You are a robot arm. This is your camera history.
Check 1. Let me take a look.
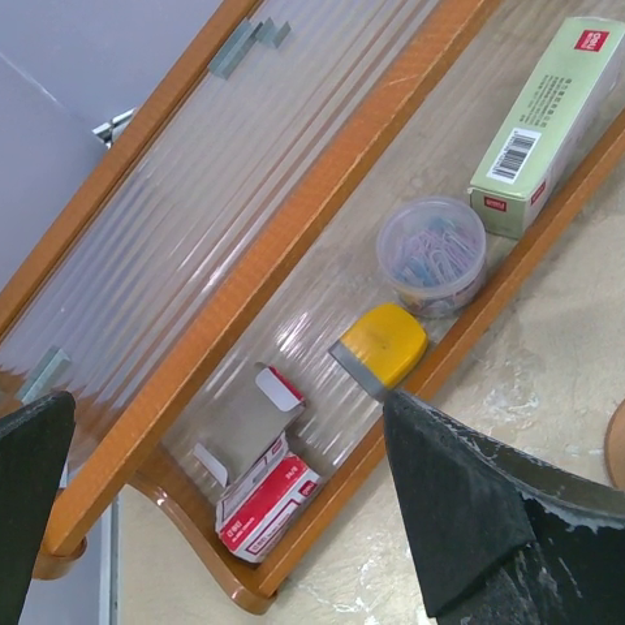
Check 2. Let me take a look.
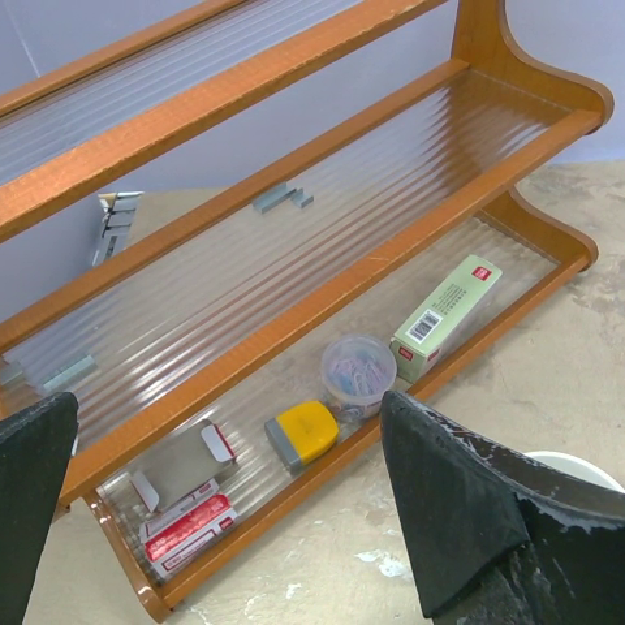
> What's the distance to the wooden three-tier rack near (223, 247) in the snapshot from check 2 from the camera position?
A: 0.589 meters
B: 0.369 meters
B
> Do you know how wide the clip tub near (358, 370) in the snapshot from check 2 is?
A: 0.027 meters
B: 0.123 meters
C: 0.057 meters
C
